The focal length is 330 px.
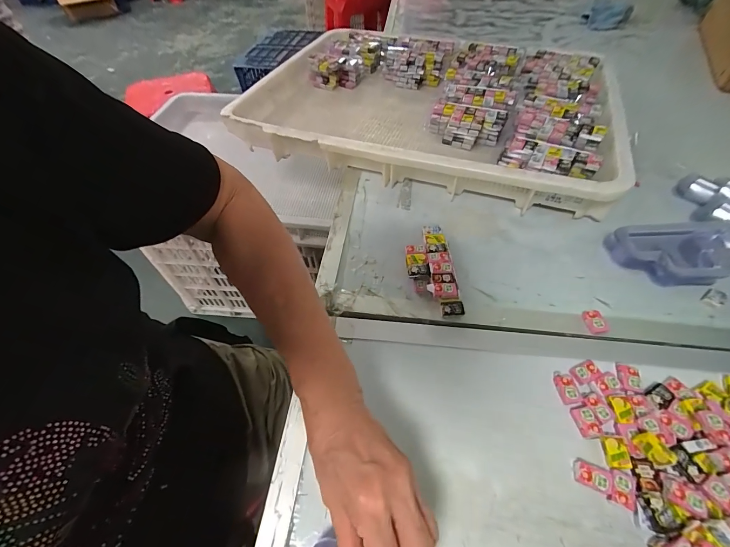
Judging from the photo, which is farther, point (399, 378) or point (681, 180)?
point (681, 180)

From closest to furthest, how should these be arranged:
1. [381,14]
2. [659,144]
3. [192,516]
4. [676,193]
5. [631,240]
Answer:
[192,516] < [631,240] < [676,193] < [659,144] < [381,14]

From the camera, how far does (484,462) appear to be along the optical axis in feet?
0.95

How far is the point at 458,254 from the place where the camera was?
0.44 metres

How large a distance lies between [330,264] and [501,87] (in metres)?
0.45

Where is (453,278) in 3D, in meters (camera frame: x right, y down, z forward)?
(0.104, 0.006, 0.384)

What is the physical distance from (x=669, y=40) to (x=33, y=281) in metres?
1.53

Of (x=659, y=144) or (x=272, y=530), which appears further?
(x=659, y=144)

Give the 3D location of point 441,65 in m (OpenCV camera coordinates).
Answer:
(0.155, -0.420, 0.659)

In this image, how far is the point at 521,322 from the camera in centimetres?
36.9

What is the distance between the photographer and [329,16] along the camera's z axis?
1.75 meters

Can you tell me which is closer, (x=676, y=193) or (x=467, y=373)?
(x=467, y=373)

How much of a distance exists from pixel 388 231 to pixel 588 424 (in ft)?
1.02

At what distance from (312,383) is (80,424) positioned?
13.2 centimetres

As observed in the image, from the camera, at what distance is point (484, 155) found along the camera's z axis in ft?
1.72

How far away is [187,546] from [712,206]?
29.30 inches

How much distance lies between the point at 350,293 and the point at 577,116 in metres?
0.45

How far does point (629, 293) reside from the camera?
391mm

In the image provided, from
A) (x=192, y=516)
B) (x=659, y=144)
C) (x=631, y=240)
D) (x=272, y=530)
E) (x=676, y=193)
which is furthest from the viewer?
(x=659, y=144)

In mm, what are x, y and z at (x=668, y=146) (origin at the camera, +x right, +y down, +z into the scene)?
(761, -317, 818)

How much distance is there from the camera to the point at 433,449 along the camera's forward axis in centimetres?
29.8

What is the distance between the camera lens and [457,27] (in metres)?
0.95

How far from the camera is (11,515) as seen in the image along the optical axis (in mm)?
149
